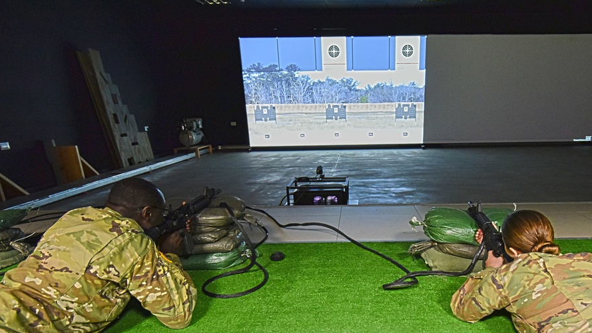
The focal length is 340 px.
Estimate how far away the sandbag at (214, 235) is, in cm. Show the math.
Opposite edges: (191, 237), (236, 229)
True size ≈ 30.3 cm
Size in pixels = √((236 − 191)² + (237 − 229)²) = 46 px
Distance from the camera = focal length × true size ÷ size in pixels = 340 × 30.3 ÷ 46 = 224.0 cm
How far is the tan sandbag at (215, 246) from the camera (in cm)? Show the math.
Opposite edges: (192, 254), (242, 235)
True size ≈ 36.1 cm
Size in pixels = √((242 − 192)² + (254 − 235)²) = 53 px
Distance from the camera = focal length × true size ÷ size in pixels = 340 × 36.1 ÷ 53 = 231.6 cm
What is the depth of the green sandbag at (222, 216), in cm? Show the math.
Opposite edges: (194, 221), (245, 205)
True size ≈ 35.3 cm
Size in pixels = √((245 − 194)² + (221 − 205)²) = 53 px
Distance from the camera = focal length × true size ÷ size in pixels = 340 × 35.3 ÷ 53 = 226.5 cm
